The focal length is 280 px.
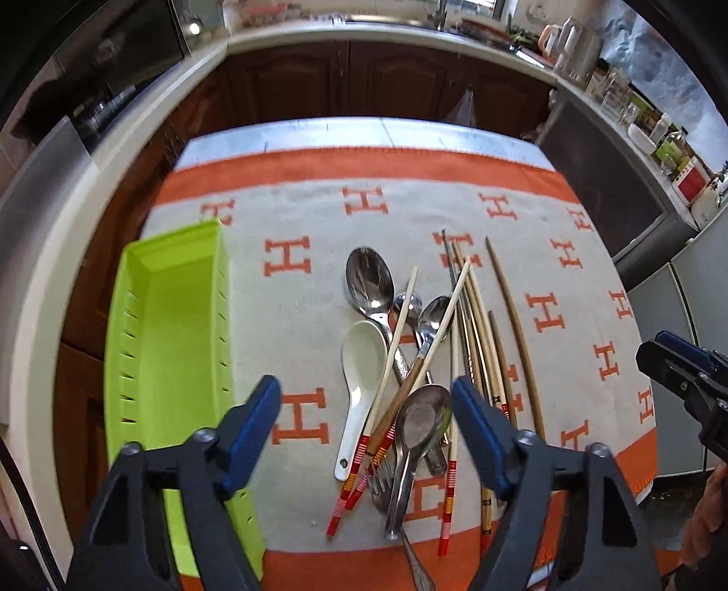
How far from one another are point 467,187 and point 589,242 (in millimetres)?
217

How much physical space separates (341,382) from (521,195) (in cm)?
35.2

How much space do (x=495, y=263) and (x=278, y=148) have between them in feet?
1.073

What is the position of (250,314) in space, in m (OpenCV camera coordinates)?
(-0.100, 0.006, 0.236)

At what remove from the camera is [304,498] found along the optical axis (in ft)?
0.580

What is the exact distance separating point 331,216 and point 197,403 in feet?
0.743

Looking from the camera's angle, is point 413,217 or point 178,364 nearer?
point 178,364

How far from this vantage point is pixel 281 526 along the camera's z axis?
0.539 ft

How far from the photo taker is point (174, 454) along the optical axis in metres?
0.062

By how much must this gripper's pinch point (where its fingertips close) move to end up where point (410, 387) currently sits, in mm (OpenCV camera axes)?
(38, 27, 79)

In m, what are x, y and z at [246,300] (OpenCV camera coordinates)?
(-0.106, -0.007, 0.241)

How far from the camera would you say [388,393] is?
0.708 feet

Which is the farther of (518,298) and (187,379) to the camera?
(518,298)

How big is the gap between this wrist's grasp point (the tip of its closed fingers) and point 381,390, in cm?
8.6

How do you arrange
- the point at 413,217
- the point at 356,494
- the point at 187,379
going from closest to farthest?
the point at 356,494
the point at 187,379
the point at 413,217

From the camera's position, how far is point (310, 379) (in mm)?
217

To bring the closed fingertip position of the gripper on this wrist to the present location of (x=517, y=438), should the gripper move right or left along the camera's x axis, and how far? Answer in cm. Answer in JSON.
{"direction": "right", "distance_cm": 4.9}

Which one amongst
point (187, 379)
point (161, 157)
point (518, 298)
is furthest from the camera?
point (161, 157)

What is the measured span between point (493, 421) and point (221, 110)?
34.50 inches

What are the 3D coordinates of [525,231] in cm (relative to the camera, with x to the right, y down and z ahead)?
(20.9, -9.8, 30.3)

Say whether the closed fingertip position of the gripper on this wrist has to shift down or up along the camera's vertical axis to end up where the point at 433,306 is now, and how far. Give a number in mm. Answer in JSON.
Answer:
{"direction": "up", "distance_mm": 36}

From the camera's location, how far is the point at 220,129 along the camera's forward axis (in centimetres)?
58.1

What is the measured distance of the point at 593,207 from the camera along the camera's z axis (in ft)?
1.979

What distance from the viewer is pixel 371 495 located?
18.1 centimetres

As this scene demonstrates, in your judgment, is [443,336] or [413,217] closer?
[443,336]

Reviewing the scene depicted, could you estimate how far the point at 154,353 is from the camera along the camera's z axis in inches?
8.24

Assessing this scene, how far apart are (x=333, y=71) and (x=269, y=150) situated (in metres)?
0.543
